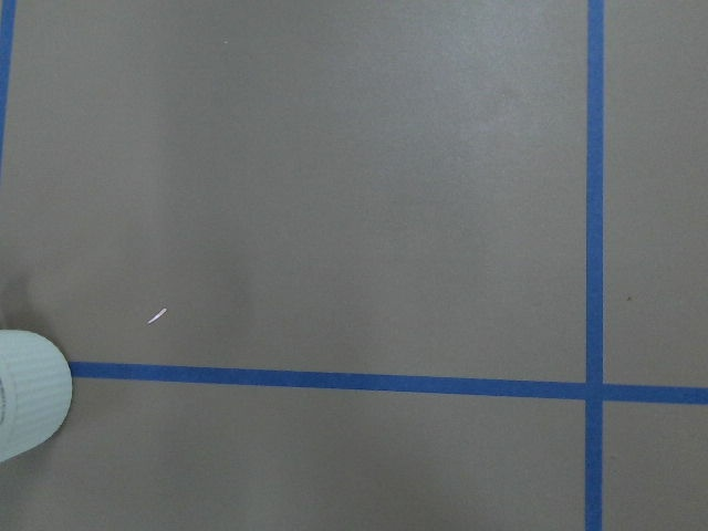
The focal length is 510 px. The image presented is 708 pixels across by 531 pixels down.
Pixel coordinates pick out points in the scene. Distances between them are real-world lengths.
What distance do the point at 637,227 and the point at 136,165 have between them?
1.060 ft

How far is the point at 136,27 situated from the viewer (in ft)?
1.136

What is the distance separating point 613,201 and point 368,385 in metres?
0.190

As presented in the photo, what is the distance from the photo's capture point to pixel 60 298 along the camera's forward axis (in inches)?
13.20

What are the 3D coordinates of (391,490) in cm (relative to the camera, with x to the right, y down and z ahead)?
(2.3, 13.9, 31.2)

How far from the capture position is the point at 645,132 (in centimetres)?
31.9

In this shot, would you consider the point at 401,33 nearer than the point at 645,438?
No

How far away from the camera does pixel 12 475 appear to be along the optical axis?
32.8 cm

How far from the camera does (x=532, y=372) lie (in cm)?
31.2

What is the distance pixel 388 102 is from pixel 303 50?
0.067 meters

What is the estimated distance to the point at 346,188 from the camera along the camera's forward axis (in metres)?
0.329

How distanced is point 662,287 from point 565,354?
0.235 feet

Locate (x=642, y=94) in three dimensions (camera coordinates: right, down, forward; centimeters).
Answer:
(18.1, -10.7, 32.1)

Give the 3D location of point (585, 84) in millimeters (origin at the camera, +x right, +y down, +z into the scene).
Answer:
(147, -114, 323)

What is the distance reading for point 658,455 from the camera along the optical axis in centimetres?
30.4

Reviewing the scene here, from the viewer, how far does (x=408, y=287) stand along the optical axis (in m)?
0.321

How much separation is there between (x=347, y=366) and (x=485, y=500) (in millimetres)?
115

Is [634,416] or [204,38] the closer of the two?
[634,416]

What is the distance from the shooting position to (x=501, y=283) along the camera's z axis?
0.318 m

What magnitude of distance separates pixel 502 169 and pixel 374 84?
10.0 cm

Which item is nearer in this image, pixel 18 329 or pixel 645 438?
pixel 645 438
